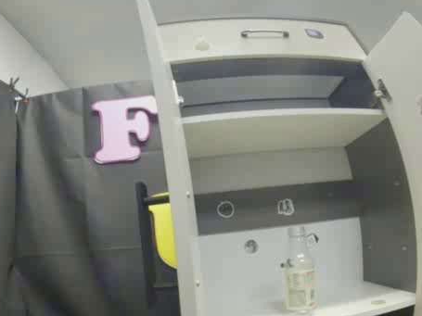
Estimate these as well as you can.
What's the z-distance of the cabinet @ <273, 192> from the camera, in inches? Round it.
32 inches
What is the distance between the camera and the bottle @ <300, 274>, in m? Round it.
0.53 metres
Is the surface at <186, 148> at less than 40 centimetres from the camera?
Nope
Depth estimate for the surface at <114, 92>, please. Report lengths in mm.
1160 millimetres
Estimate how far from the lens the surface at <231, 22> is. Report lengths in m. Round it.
0.68 metres
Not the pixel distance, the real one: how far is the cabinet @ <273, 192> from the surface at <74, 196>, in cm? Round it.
65 centimetres
